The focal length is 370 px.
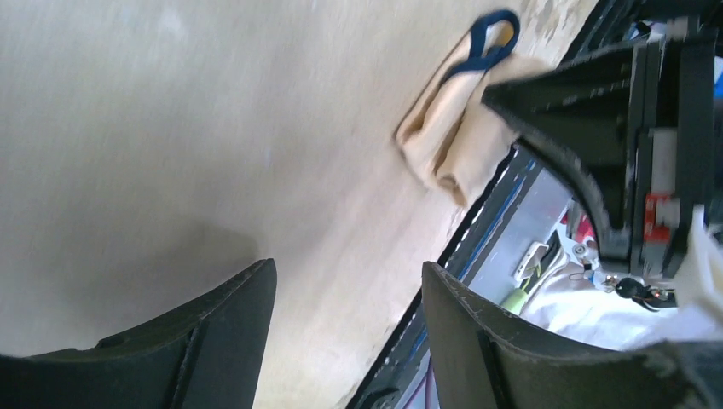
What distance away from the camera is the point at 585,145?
0.174 meters

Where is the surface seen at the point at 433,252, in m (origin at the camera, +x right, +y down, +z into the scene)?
(0.059, 0.041, 0.322)

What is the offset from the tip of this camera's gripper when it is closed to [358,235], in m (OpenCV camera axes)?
(0.003, -0.008, 0.060)

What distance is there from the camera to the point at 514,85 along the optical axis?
19.8cm

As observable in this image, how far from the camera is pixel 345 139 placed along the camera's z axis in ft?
0.524

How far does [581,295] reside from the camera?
1.063 metres

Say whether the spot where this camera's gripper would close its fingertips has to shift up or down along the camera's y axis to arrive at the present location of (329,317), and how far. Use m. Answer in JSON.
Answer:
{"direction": "down", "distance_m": 0.045}

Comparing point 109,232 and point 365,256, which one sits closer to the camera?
point 109,232

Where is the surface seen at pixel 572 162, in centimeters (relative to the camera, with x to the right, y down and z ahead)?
(9.9, -2.1, 17.5)

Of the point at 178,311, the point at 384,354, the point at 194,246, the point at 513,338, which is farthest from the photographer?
the point at 384,354

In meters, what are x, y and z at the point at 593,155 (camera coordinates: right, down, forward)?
(0.106, -0.024, 0.170)

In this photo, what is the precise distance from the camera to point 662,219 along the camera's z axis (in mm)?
141

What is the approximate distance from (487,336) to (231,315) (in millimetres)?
64

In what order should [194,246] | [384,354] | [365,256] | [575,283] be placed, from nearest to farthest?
1. [194,246]
2. [365,256]
3. [384,354]
4. [575,283]

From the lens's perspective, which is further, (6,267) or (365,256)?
(365,256)

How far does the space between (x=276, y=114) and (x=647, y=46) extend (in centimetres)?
16.8

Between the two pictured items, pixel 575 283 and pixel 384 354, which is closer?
pixel 384 354

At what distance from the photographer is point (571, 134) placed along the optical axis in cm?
17.9

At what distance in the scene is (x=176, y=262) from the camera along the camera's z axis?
0.123 metres

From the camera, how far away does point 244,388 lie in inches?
4.21

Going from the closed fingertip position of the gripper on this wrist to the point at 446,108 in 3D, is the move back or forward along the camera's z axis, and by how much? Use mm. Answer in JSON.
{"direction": "forward", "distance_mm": 40}

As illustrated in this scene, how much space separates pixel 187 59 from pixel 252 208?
0.189 ft

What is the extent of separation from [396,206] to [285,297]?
0.087m

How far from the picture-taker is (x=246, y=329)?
110 millimetres

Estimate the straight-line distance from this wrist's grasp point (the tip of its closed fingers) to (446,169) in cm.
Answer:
9.6

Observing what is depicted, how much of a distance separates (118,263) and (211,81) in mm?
60

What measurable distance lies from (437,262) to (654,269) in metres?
0.206
